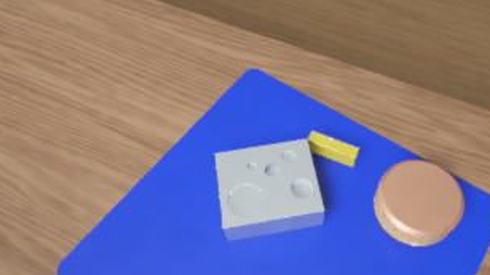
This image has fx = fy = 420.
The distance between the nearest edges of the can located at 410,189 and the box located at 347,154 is 3.6 cm.
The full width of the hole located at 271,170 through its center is 1.5 cm.
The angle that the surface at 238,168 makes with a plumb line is 90°.
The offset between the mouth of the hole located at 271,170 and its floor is 1.3 cm.
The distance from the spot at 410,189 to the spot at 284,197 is 12.7 cm.
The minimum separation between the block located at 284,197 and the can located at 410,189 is 5.7 cm.
